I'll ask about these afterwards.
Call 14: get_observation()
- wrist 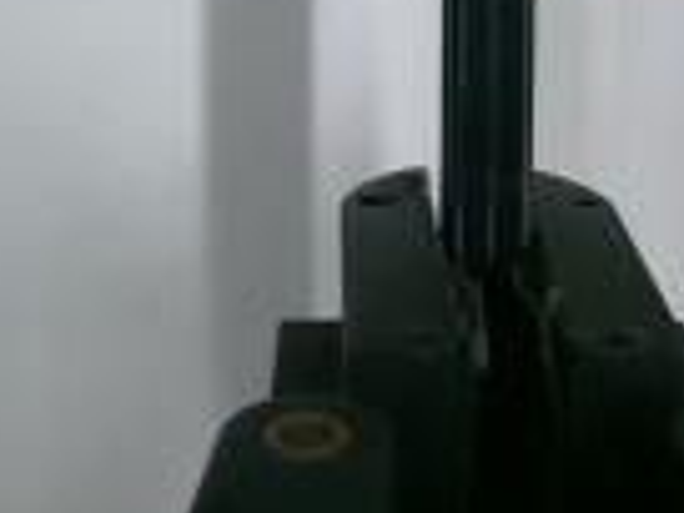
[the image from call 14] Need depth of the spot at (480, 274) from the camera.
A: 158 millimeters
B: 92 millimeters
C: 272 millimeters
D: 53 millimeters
B
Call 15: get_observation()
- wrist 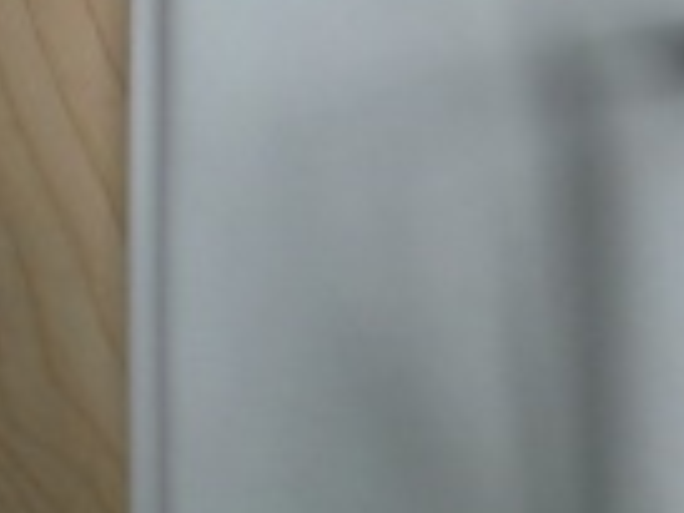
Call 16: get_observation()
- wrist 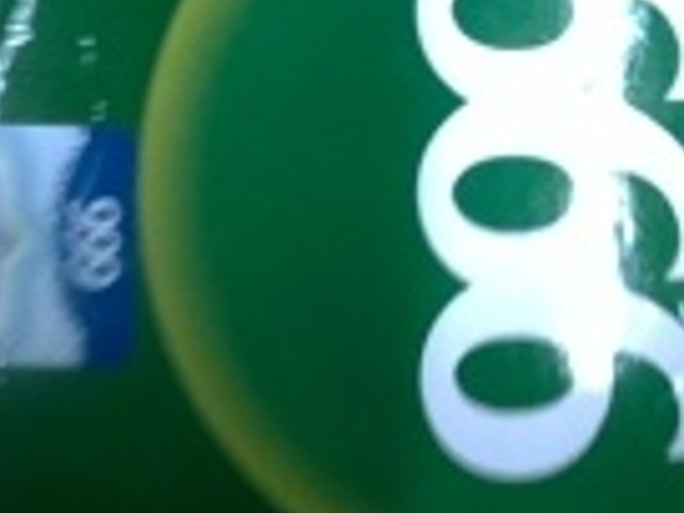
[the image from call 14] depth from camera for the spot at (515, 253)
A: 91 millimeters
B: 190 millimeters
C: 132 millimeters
A
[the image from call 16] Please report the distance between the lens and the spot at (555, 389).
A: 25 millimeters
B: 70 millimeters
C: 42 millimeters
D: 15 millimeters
B
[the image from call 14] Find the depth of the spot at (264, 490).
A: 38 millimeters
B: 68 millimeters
B
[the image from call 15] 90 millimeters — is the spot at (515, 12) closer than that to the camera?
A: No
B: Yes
A
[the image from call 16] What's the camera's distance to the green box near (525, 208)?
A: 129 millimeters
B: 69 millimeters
B
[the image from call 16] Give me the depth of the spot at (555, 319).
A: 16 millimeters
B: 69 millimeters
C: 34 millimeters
B
